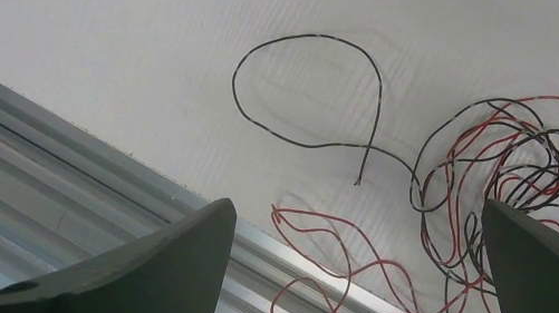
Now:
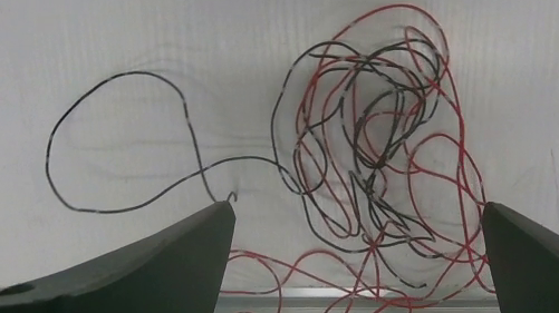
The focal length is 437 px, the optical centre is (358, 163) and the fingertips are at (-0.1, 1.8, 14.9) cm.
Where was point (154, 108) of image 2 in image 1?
[338, 76]
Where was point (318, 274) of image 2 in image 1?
[391, 282]
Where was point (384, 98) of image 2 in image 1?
[528, 168]
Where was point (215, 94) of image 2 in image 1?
[394, 92]
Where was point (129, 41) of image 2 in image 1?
[351, 16]
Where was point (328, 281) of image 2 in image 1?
[396, 293]
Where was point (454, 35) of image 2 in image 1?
out of view
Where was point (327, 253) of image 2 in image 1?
[403, 271]
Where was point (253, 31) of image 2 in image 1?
[453, 60]
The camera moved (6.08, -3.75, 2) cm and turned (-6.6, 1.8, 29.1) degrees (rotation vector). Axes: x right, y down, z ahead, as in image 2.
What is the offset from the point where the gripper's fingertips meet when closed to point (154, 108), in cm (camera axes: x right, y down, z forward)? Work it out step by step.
Same point in image 1: (338, 76)
Lens distortion: small
Corrected for the turn = (338, 76) rotated by (6.6, -1.8, -29.1) degrees = (270, 49)
Disparity in x = 270 − 154 = 116 px
Pixels from centre = 270 − 358 = -88 px
Depth = (focal length × move right − pixels from centre × move ahead) ÷ disparity = (437 × 6.08 − (-88) × 2) ÷ 116 = (2656.96 − (-176)) ÷ 116 = 2832.96 ÷ 116 = 24.4 cm
Right of the camera ≈ -11.6 cm
Down from the camera ≈ -3.1 cm
From the fingertips = (right, down, depth) − fingertips = (-11.6, -3.1, 24.4) − (-0.1, 1.8, 14.9) = (-11.5, -4.9, 9.5) cm
If I closed now, would that point be between the fingertips? no
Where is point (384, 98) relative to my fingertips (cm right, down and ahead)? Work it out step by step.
Same point in image 1: (528, 168)
Lens distortion: small
Corrected for the turn = (528, 168) rotated by (6.6, -1.8, -29.1) degrees = (484, 39)
Disparity in x = 484 − 384 = 100 px
Pixels from centre = 484 − 358 = 126 px
Depth = (focal length × move right − pixels from centre × move ahead) ÷ disparity = (437 × 6.08 − 126 × 2) ÷ 100 = (2656.96 − 252) ÷ 100 = 2404.96 ÷ 100 = 24.0 cm
Right of the camera = (x − centre x) × depth ÷ focal length = (384 − 358) × 24.0 ÷ 437 = 1.4 cm
Down from the camera = (y − centre y) × depth ÷ focal length = (98 − 163) × 24.0 ÷ 437 = -3.6 cm
From the fingertips = (right, down, depth) − fingertips = (1.4, -3.6, 24.0) − (-0.1, 1.8, 14.9) = (1.5, -5.4, 9.1) cm
If I closed now, would that point be between the fingertips? no
